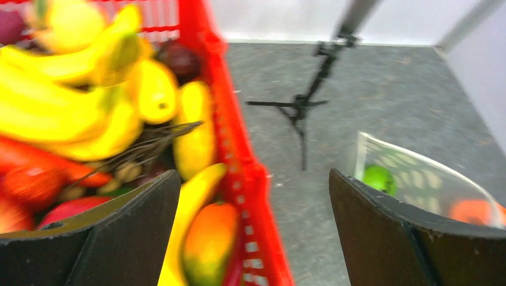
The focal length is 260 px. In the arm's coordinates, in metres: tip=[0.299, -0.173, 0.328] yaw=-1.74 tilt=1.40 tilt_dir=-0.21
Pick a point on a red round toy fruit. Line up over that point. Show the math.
Red round toy fruit: pixel (16, 220)
Going straight down, the gripper lands at: (232, 219)
Gap right in the picture ≈ -0.160 m
Gap up in the picture ≈ -0.012 m
Picture right, in the arm's axes = (cos(yaw), sin(yaw)) = (cos(-1.74), sin(-1.74)) = (-0.168, -0.986)
Picture up, in the arm's axes = (-sin(yaw), cos(yaw)) = (0.986, -0.168)
Move = gap right × picture right + gap up × picture up = -0.160 × (-0.168, -0.986) + (-0.012) × (0.986, -0.168) = (0.015, 0.160) m
New position = tip + move = (0.299, -0.173) + (0.015, 0.160) = (0.314, -0.013) m
Length of the move = √(0.015² + 0.160²) = 0.161 m
Lined up before the move (within 0.02 m)? 0.161 ≥ 0.02, so no
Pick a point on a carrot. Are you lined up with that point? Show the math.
Carrot: pixel (19, 155)
Going straight down, the gripper lands at: (232, 219)
Gap right in the picture ≈ -0.192 m
Gap up in the picture ≈ 0.047 m
Picture right, in the arm's axes = (cos(yaw), sin(yaw)) = (cos(-1.74), sin(-1.74)) = (-0.168, -0.986)
Picture up, in the arm's axes = (-sin(yaw), cos(yaw)) = (0.986, -0.168)
Move = gap right × picture right + gap up × picture up = -0.192 × (-0.168, -0.986) + 0.047 × (0.986, -0.168) = (0.079, 0.181) m
New position = tip + move = (0.299, -0.173) + (0.079, 0.181) = (0.378, 0.008) m
Length of the move = √(0.079² + 0.181²) = 0.197 m
Lined up (within 0.02 m)? 0.197 ≥ 0.02, so no
